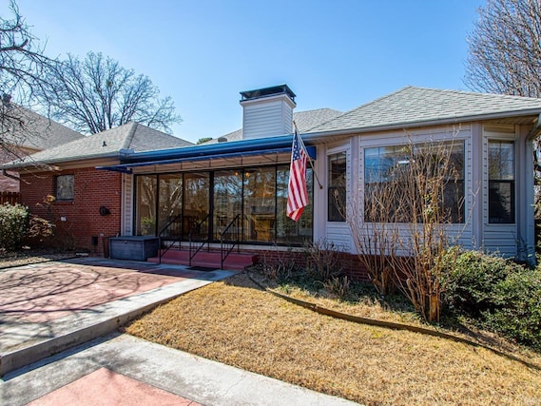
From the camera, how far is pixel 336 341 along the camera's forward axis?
3884 millimetres

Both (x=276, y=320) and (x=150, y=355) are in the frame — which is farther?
(x=276, y=320)

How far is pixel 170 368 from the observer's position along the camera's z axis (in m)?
3.36

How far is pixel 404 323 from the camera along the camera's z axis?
433 cm

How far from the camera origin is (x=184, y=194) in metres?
10.4

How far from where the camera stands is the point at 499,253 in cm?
608

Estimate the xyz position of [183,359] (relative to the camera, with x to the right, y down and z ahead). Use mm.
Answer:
(-1011, 1829, 3569)

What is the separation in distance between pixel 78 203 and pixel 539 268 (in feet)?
41.6

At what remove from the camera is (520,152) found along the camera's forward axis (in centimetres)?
627

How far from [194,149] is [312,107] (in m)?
6.94

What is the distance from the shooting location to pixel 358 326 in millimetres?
4347

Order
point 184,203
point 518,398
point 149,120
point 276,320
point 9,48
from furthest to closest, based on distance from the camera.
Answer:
point 149,120
point 184,203
point 9,48
point 276,320
point 518,398

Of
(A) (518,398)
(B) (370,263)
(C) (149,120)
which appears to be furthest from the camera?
(C) (149,120)

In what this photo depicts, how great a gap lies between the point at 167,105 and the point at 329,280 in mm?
28265

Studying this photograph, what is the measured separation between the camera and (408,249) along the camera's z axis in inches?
204

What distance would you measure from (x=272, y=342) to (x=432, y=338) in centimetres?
208

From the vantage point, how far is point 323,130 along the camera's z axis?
6998mm

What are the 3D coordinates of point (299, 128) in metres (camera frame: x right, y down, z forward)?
(1.00, -2.53, 10.46)

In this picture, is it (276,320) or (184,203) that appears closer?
(276,320)

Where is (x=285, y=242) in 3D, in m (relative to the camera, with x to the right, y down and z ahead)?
(0.42, 1.10, 8.52)

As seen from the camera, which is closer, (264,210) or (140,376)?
(140,376)

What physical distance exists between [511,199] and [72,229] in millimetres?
12913

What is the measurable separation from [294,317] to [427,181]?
276 cm
